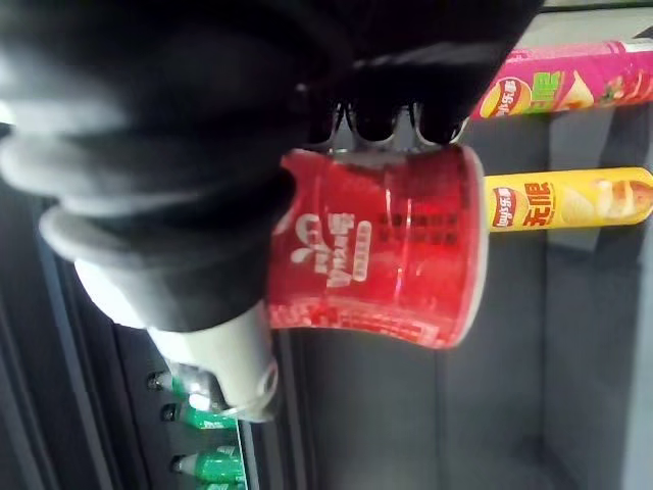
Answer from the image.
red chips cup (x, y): (389, 255)
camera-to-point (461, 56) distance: 0.069 metres
